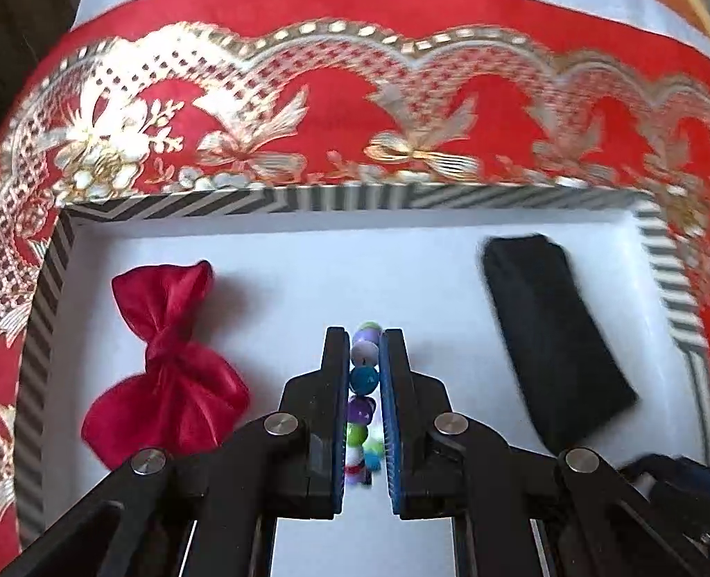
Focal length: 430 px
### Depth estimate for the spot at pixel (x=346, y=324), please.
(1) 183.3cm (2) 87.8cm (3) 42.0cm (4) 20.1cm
4

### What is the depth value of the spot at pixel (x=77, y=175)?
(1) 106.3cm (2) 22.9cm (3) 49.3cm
2

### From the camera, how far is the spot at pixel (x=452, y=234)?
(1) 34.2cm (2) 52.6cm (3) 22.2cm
3

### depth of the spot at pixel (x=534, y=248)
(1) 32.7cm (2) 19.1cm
2

